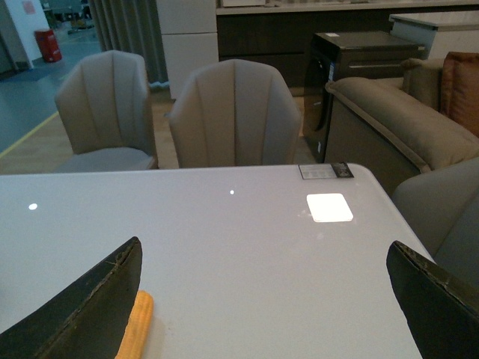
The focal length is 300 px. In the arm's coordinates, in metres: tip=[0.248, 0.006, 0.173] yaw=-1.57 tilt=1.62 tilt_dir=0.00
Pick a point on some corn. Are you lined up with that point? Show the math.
Corn: at (137, 329)
Where the gripper would land if it went straight down: below the picture
Error right in the picture ≈ -0.155 m
Error up in the picture ≈ 0.184 m
Picture right, in the arm's axes = (cos(yaw), sin(yaw)) = (cos(-1.57), sin(-1.57)) = (0.001, -1.000)
Picture up, in the arm's axes = (-sin(yaw), cos(yaw)) = (1.000, 0.001)
Move = error right × picture right + error up × picture up = -0.155 × (0.001, -1.000) + 0.184 × (1.000, 0.001) = (0.184, 0.155) m
Goal = tip + move = (0.248, 0.006) + (0.184, 0.155) = (0.432, 0.161) m
Length of the move = √(0.184² + 0.155²) = 0.241 m
Lined up (within 0.02 m)? 0.241 ≥ 0.02, so no
